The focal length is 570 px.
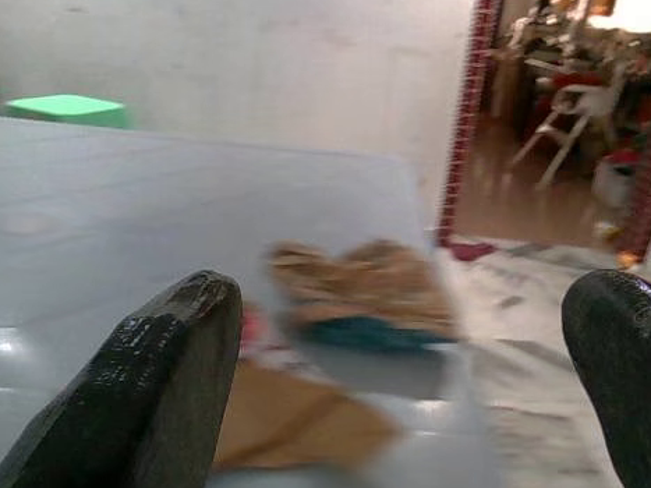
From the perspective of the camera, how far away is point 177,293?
88 millimetres

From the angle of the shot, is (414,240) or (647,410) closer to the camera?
(647,410)

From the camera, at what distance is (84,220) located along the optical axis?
1.753ft

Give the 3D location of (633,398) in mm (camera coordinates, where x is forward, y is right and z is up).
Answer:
(77, 43, -22)

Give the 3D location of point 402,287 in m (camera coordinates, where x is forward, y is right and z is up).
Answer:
(0.397, 0.054, -0.031)

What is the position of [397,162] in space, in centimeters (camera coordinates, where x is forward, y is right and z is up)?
(86.4, 11.1, 12.5)

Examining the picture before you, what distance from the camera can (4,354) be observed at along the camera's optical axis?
0.344m

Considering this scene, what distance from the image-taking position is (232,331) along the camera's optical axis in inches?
3.84

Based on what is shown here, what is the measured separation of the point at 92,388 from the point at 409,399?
0.941 feet

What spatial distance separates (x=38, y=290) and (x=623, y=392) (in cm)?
41.7

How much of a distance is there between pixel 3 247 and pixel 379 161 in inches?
21.10

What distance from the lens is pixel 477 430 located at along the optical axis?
0.310 metres

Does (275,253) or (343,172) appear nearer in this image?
(275,253)

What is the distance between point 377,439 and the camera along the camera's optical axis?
0.950ft

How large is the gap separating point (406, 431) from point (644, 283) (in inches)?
9.42

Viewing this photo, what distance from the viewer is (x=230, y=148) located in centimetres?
87.0

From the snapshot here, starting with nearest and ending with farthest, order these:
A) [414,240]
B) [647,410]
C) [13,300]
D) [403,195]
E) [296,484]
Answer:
[647,410]
[296,484]
[13,300]
[414,240]
[403,195]

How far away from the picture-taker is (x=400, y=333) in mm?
366

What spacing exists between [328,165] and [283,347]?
49.1cm

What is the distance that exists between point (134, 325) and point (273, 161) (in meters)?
0.769

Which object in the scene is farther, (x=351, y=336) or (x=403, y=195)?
(x=403, y=195)

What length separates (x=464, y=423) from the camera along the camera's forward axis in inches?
12.36

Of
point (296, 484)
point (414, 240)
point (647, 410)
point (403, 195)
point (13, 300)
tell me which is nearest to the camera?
point (647, 410)
